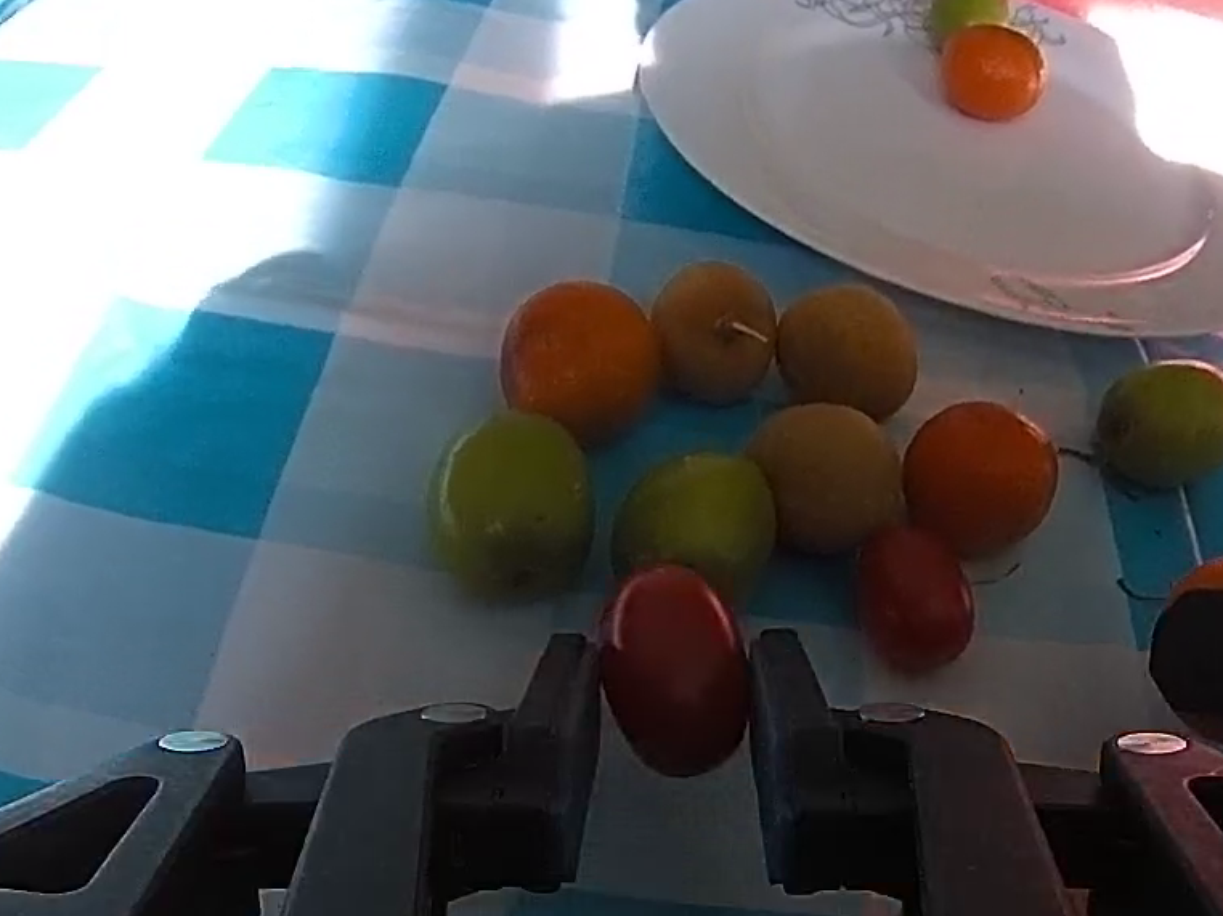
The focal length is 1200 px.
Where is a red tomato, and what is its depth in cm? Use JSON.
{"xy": [678, 687], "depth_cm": 13.7}
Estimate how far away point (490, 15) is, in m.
0.381
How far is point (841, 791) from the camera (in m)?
0.100
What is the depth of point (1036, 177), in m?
0.341
